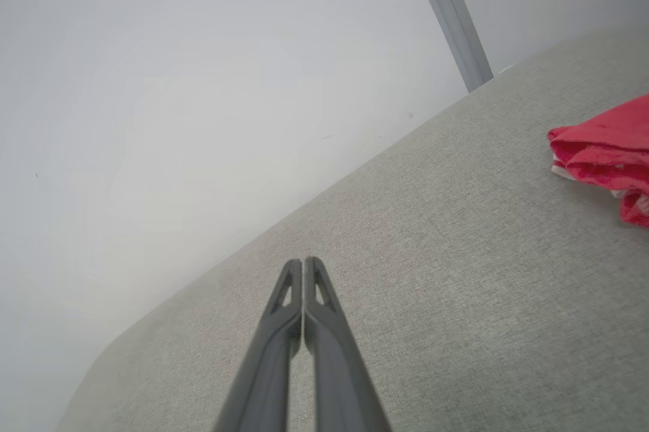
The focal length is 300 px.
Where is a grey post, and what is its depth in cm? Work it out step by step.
Position in the image: (461, 42)
Endpoints: (449, 46), (477, 34)
Size in pixels = √((477 - 449)² + (46 - 34)²) = 30 px
Real size ≈ 4.9 cm
Distance from the camera = focal length · real size / size in pixels = 300 · 4.9 / 30 = 49.0 cm
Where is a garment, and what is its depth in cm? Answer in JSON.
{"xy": [625, 150], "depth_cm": 14.3}
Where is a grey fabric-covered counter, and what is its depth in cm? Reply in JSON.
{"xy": [472, 288], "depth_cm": 19.1}
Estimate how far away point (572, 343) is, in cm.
14.3
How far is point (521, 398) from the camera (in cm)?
14.2
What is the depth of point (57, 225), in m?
0.53
